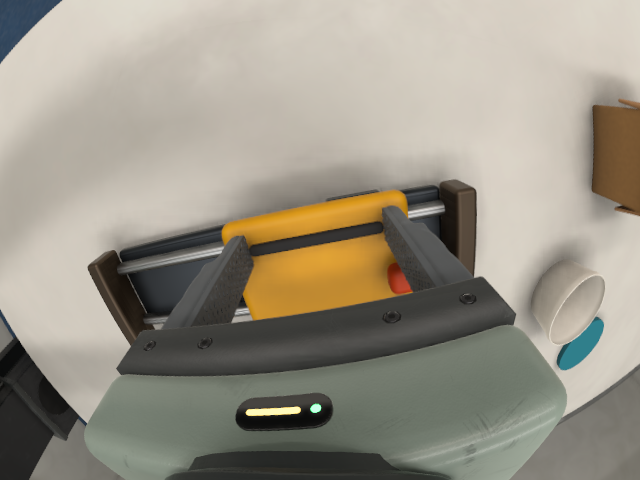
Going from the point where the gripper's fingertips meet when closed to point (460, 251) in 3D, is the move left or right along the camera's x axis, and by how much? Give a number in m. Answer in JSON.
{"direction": "right", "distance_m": 0.106}

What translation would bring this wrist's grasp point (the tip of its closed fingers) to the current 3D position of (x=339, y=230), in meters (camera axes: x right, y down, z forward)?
(0.016, -0.005, -0.005)

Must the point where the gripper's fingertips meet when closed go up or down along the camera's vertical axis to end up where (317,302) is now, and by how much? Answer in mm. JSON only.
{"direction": "down", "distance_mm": 47}

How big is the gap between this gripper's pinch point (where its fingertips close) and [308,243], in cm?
0.7

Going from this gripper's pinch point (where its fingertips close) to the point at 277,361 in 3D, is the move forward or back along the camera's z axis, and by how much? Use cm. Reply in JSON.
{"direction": "back", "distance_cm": 12.5}

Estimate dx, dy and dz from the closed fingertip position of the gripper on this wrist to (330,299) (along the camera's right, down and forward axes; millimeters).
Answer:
(11, 45, 19)

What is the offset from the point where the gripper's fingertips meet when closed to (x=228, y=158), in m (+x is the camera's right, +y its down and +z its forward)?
(-0.069, -0.063, 0.025)

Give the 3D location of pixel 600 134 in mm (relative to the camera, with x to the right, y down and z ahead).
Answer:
(295, -111, 179)

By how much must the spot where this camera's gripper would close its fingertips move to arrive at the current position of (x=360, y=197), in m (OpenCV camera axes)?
(0.029, -0.026, -0.004)

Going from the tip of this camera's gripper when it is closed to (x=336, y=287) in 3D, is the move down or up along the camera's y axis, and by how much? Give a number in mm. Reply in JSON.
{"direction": "down", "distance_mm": 35}

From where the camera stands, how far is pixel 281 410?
46mm

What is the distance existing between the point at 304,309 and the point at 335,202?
3.28 inches

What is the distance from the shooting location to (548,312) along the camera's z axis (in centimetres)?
23.0

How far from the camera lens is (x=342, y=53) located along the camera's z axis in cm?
18.0

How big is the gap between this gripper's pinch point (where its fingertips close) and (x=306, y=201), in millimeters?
50

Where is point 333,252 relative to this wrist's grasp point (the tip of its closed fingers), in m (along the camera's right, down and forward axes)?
(0.012, 0.010, 0.004)

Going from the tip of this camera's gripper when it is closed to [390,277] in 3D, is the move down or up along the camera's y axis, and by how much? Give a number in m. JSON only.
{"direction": "down", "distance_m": 0.026}

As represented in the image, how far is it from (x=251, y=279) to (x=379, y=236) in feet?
0.309

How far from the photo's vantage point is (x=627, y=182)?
0.157 meters

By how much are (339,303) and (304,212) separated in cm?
7.3
